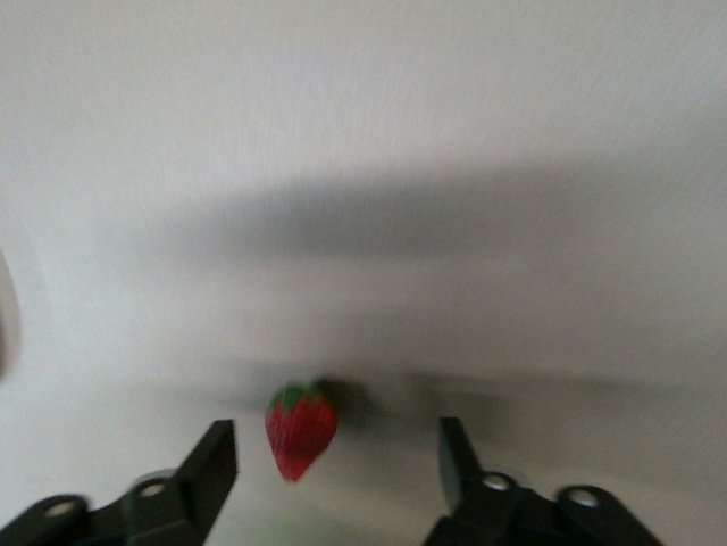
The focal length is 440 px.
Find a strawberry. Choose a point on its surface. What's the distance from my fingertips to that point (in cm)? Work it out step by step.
Where the fingertips would meet: pixel (337, 435), depth: about 16.4 cm
Strawberry: pixel (301, 420), depth: about 18.5 cm
Forward = object depth - fingertip depth = 18.5 - 16.4 = 2.1 cm
Right of the fingertips: about -1.7 cm
Down from the fingertips: about 0.2 cm
Straight-line distance = sqrt(forward^2 + right^2 + down^2) = sqrt(2.1^2 + (-1.7)^2 + 0.2^2) = 2.7 cm
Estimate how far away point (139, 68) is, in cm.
20.0
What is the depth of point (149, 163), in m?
0.215
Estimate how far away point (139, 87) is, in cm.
20.4
